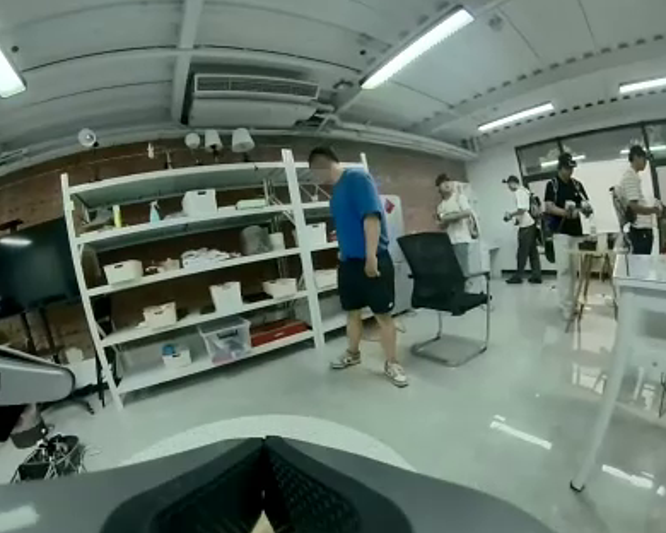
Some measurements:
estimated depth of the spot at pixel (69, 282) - 54.4 inches
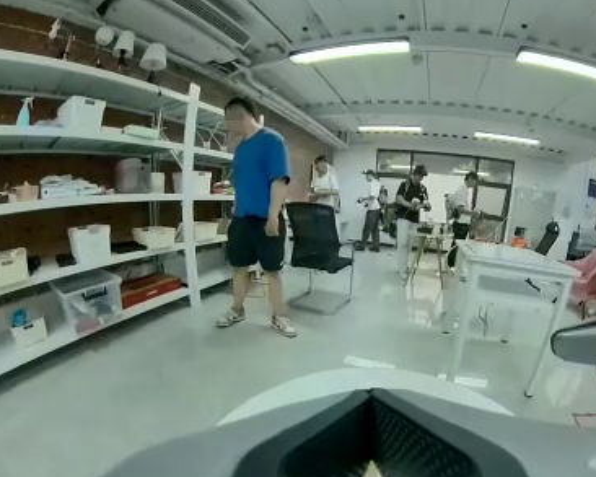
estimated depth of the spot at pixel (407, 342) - 61.9 inches
